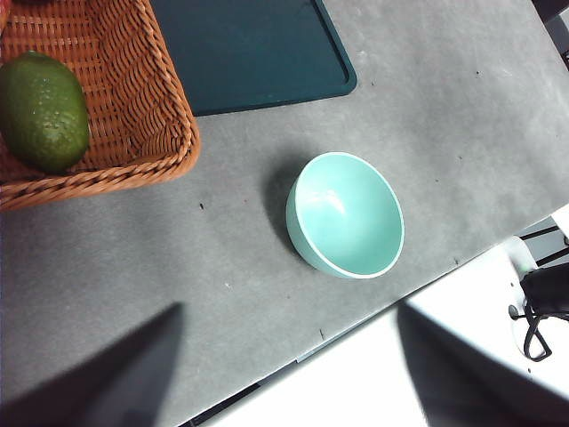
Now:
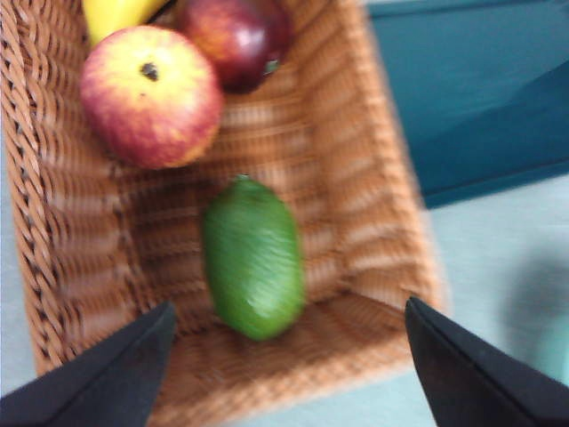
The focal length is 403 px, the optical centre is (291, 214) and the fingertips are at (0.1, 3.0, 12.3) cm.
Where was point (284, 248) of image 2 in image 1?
[69, 94]
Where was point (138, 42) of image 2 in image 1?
out of view
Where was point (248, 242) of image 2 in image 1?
[35, 82]
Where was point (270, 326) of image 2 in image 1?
[58, 149]
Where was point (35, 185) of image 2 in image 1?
out of view
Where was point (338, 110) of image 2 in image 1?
[118, 21]
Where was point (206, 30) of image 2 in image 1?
out of view
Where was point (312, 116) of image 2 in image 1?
[100, 31]
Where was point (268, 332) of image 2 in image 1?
[57, 154]
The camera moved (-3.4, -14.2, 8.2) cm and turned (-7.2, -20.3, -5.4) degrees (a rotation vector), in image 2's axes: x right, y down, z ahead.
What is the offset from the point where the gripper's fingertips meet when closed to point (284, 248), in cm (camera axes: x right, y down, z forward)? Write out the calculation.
Same point in image 1: (69, 94)
Lens distortion: small
Without the rotation = (69, 94) rotated by (7.2, 20.3, 5.4) degrees = (238, 41)
Shift in y = 41 - 248 = -207 px
Pixels from centre = 41 - 214 = -173 px
Depth = (focal length × move down - pixels from centre × move ahead) / shift = (403 × (-14.2) - (-173) × 8.2) / (-207) = (-5722.6 - (-1418.6)) / (-207) = -4304 / (-207) = 20.8 cm
Right of the camera = (x - centre x) × depth / focal length = (284 - 291) × 20.8 / 403 = -0.4 cm
Down from the camera = (y - centre y) × depth / focal length = (248 - 214) × 20.8 / 403 = 1.8 cm
Offset = (right, down, depth) - fingertips = (-0.4, 1.8, 20.8) - (0.1, 3.0, 12.3) = (-0.5, -1.2, 8.5) cm
Would the fingertips close on that exact spot? no
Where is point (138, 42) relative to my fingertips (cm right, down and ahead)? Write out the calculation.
Same point in image 1: out of view, so can't triangulate
Estimated depth ≈ 19.6 cm
Right of the camera = (x - centre x) × depth / focal length = (138 - 291) × 19.6 / 403 = -7.4 cm
Down from the camera = (y - centre y) × depth / focal length = (42 - 214) × 19.6 / 403 = -8.4 cm
Offset = (right, down, depth) - fingertips = (-7.4, -8.4, 19.6) - (0.1, 3.0, 12.3) = (-7.5, -11.4, 7.3) cm
Would the fingertips close on that exact spot? no
